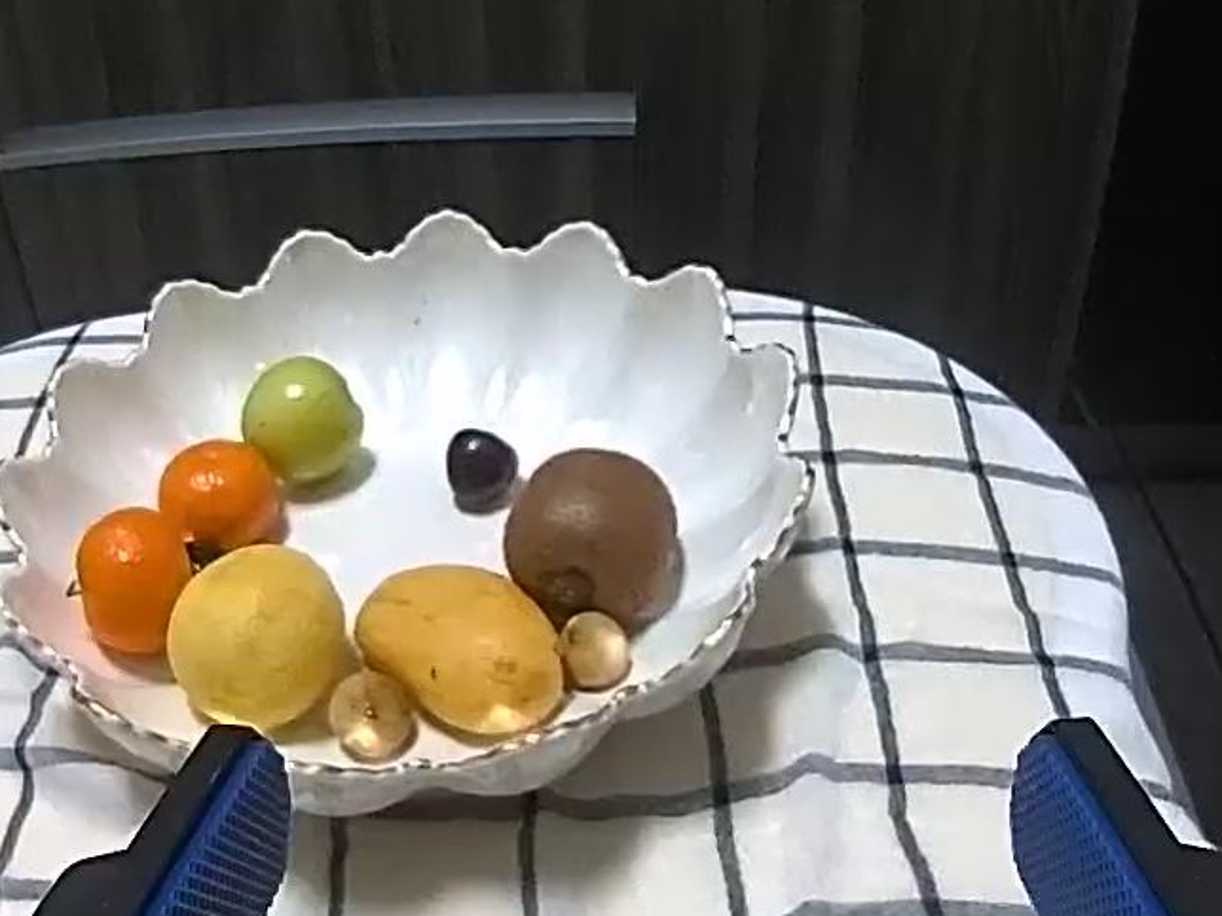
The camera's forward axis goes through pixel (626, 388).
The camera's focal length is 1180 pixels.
Assuming the axes x right, y down, z forward, what is the location of the mango in cm relative to the camera? -> (-5.6, 6.8, 35.1)
Roughly where is the lemon relative to the camera, in cm? Use x right, y down, z forward for the axes and give x, y, z. -> (-11.8, 6.5, 33.7)
Determine the 3D coordinates of the kiwi in the camera frame, defined as x right, y down, z forward, and express them in cm. -> (-1.7, 3.6, 37.5)
